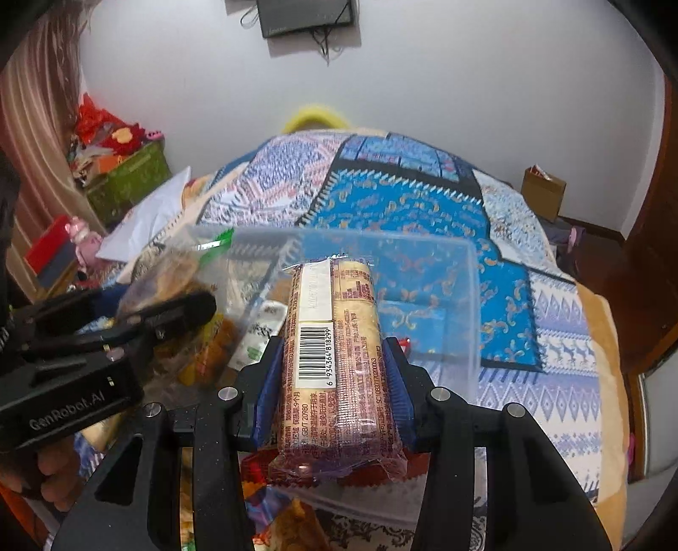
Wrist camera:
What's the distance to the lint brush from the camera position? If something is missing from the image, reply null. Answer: null
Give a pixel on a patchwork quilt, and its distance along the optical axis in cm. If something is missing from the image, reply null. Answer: (424, 203), 31 centimeters
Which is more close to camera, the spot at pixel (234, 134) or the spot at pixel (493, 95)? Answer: the spot at pixel (493, 95)
